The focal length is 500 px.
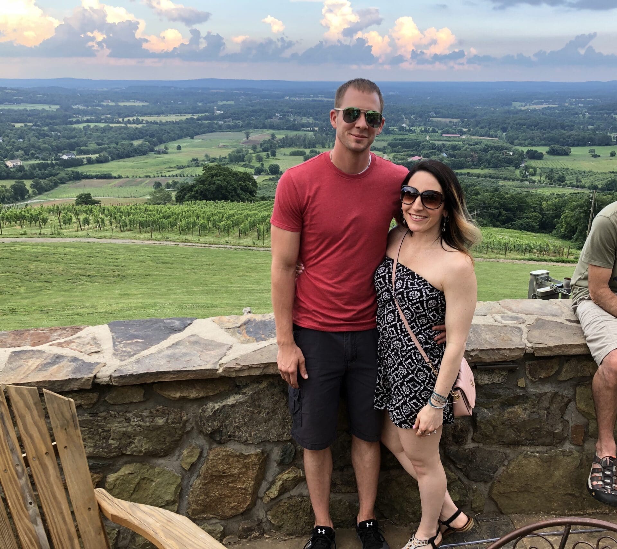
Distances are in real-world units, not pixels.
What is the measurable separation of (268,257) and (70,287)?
31.3 feet

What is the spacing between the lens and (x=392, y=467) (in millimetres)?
2303

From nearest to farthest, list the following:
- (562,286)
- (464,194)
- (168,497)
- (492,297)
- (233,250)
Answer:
(464,194) → (168,497) → (562,286) → (492,297) → (233,250)

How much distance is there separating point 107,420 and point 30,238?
24104mm

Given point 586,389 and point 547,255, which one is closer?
point 586,389

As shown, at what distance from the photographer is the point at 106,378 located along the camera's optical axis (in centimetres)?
186

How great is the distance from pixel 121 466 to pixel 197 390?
0.45 m

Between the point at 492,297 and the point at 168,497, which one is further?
the point at 492,297

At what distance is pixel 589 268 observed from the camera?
234 cm

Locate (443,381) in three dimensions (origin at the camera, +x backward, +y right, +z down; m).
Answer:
(-1.73, 0.47, 0.37)

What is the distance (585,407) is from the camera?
2.28m

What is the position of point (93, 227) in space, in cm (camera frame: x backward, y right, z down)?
(-2644, -1146, -251)

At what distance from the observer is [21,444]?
1774mm

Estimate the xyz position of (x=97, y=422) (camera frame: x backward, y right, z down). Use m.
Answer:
(-1.94, -0.82, 0.58)

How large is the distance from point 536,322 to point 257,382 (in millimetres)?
1378

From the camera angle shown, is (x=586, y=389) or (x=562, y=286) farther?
(x=562, y=286)

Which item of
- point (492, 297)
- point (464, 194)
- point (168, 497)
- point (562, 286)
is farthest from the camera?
point (492, 297)

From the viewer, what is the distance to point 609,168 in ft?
227

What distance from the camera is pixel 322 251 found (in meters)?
1.86

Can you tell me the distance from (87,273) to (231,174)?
31.8 m

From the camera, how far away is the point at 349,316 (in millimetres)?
1871

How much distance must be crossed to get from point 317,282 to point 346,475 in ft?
3.22

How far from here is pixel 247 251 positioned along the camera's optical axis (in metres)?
22.9
